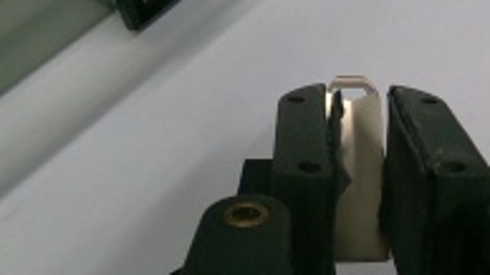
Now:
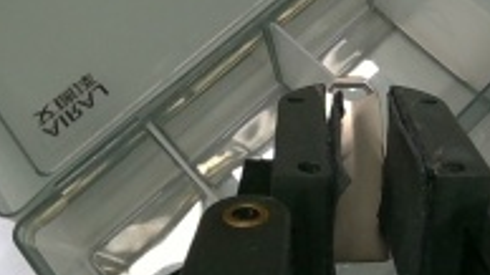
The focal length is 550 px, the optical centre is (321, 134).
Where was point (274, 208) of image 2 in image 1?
on the gripper
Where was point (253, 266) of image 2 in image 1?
on the gripper
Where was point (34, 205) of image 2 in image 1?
out of view
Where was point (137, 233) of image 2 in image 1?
out of view
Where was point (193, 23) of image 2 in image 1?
out of view
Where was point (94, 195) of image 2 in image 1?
out of view
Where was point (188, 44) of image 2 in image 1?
out of view
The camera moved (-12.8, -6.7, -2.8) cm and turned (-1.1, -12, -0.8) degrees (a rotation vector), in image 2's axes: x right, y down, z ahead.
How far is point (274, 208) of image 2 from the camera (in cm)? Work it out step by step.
Match in image 1: it moves with the camera, so can't triangulate
Depth ≈ 7.3 cm
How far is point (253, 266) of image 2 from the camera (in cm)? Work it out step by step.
Match in image 1: it moves with the camera, so can't triangulate
Depth ≈ 6.3 cm
